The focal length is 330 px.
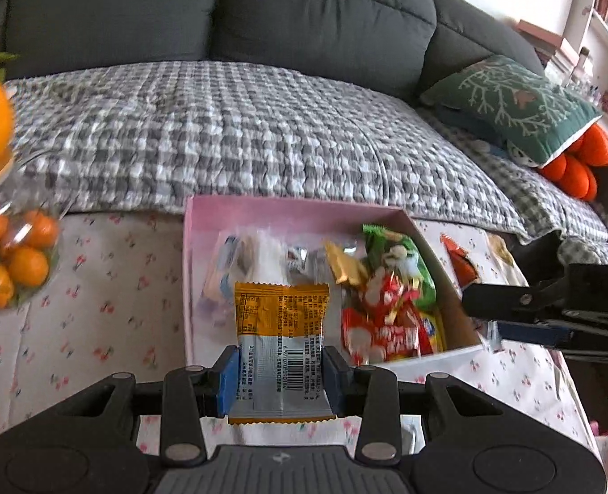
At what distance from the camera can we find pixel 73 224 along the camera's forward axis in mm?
302

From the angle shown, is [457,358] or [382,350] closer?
[382,350]

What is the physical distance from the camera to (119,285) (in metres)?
0.27

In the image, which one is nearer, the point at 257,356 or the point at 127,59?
the point at 257,356

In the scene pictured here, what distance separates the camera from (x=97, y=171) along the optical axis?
0.30 meters

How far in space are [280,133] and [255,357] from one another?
32.4 cm

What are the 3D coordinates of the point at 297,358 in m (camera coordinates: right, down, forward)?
(-0.003, 0.050, 0.144)

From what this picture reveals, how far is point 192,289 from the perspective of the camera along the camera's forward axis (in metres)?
0.28

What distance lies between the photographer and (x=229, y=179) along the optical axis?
1.155 ft

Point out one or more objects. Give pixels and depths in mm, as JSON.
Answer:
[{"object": "yellow-and-silver snack packet", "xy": [281, 345], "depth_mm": 146}, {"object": "pink box", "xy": [211, 211], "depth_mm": 328}, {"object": "cherry-print tabletop", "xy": [104, 313], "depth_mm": 247}, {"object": "green packet", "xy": [399, 255], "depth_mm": 320}]

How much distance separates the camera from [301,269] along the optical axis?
1.006ft

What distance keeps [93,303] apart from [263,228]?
190 millimetres

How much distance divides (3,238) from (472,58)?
114.8 cm

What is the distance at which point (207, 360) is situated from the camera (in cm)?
23.7

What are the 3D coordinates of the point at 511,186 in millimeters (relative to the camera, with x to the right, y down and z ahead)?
(439, -135, 595)

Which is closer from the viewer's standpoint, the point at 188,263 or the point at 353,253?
the point at 188,263

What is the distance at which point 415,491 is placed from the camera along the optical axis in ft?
0.15

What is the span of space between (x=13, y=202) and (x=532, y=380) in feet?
1.85
